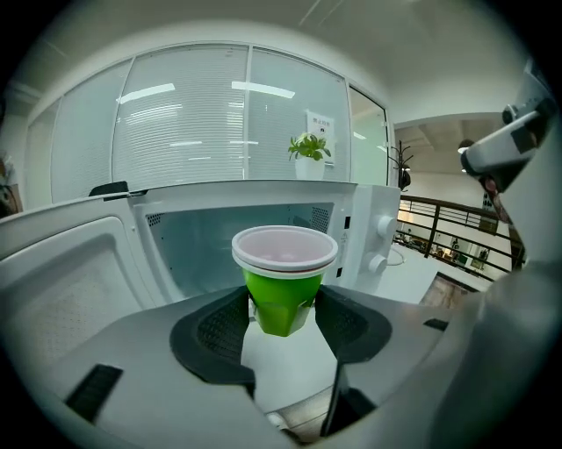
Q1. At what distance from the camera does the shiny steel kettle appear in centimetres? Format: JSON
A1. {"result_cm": null}

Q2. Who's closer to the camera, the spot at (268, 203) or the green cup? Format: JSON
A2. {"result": "green cup"}

